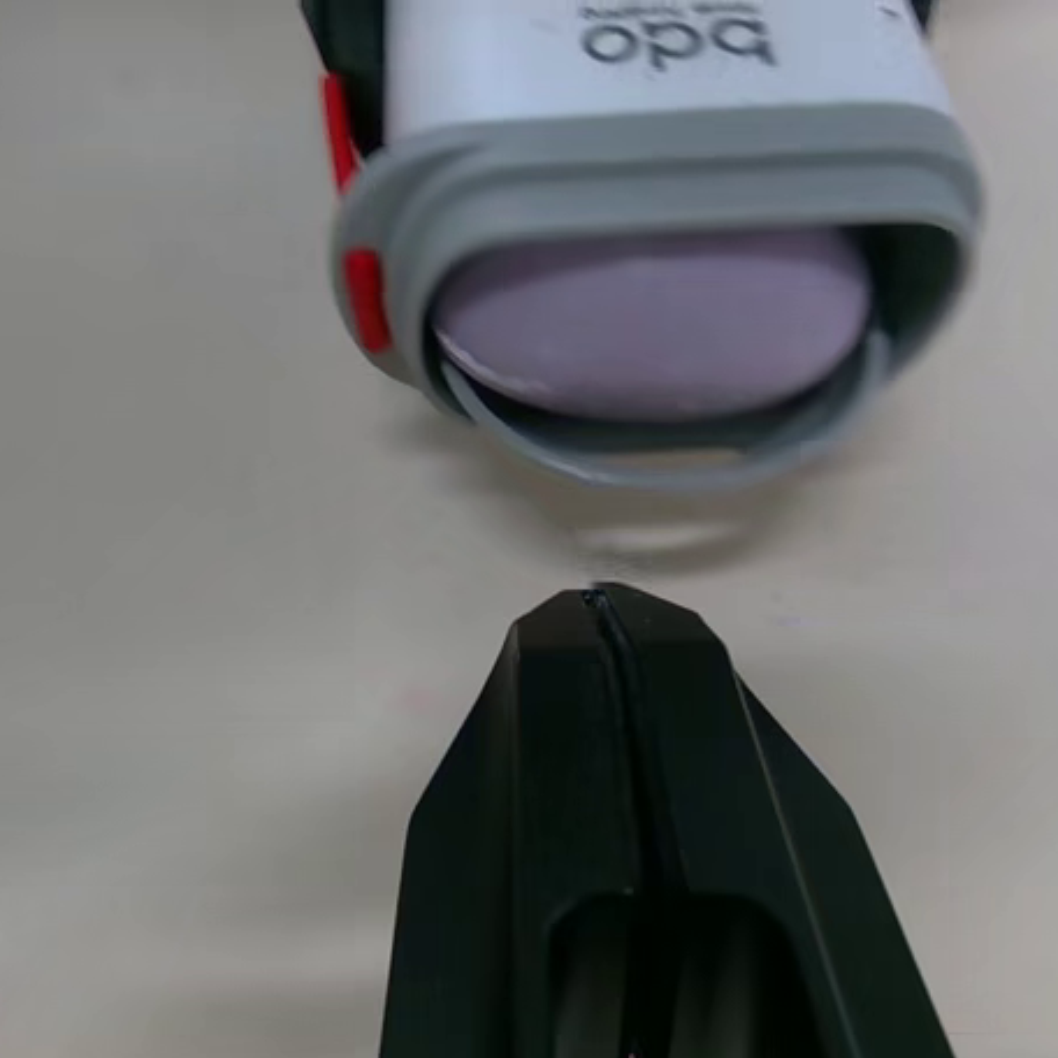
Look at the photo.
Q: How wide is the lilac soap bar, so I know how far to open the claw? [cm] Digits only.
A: 2.0
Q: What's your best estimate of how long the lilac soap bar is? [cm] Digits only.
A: 4.8
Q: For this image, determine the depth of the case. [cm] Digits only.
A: 9.4
